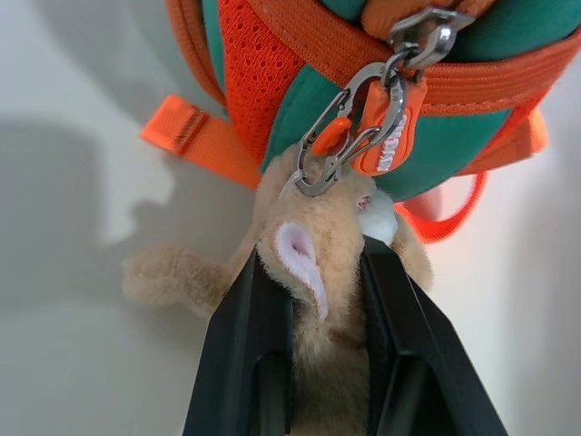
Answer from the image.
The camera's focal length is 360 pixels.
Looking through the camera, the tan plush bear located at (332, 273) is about 7.2 cm away.
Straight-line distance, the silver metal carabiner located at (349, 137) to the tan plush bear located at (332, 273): 2.9 cm.
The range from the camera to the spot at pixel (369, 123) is 7.1 cm.
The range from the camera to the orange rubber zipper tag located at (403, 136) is 7.3 cm.
